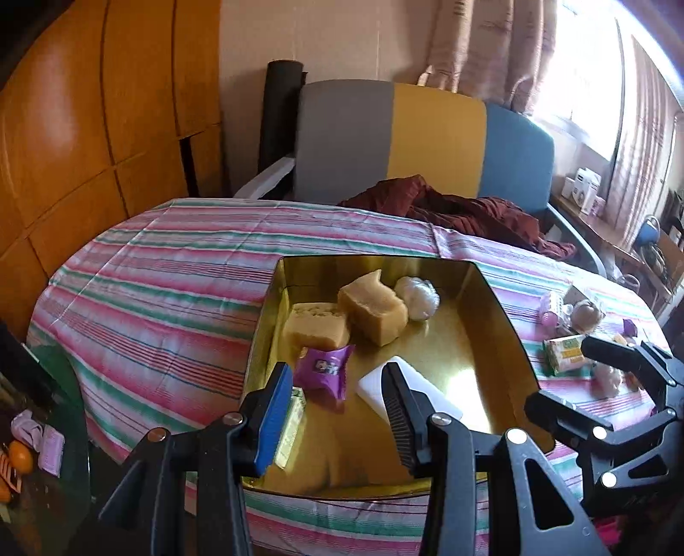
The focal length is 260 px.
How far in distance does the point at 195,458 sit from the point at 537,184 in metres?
1.292

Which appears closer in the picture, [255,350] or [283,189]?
[255,350]

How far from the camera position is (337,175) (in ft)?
3.188

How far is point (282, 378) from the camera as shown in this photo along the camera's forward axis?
104 mm

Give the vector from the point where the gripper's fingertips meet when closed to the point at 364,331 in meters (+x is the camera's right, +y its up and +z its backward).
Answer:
(0.032, -0.001, -0.162)

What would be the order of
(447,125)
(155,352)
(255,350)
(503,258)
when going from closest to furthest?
(255,350), (155,352), (503,258), (447,125)

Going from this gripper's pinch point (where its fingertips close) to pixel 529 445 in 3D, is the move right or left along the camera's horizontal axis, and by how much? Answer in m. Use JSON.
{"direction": "right", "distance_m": 0.059}

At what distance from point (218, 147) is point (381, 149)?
0.848 meters

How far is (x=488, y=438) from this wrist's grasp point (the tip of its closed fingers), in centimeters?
8.2

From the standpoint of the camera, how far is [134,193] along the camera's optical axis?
27.04 inches

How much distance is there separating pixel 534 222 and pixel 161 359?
34.92 inches

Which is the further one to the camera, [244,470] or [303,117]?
[303,117]

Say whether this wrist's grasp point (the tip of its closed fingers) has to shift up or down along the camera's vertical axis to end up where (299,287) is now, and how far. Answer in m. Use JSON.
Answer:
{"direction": "up", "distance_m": 0.051}

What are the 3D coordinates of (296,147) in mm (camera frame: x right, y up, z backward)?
(-162, 620, -940)

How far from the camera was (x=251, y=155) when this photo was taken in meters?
1.230

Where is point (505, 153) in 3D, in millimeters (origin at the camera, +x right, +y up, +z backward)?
(684, 587, -778)

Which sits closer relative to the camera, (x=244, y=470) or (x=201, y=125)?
(x=244, y=470)

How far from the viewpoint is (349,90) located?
792 millimetres

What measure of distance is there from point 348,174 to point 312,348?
887 mm

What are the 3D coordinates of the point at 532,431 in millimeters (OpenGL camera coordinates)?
(198, -133, -184)

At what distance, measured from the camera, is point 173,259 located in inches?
16.70

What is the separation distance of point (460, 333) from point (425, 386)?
0.385 feet

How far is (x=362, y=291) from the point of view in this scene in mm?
295

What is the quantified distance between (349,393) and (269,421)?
0.617 ft

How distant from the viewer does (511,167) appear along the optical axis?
79.9 centimetres

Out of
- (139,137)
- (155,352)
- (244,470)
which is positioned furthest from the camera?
(139,137)

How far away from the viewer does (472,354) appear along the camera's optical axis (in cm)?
28.9
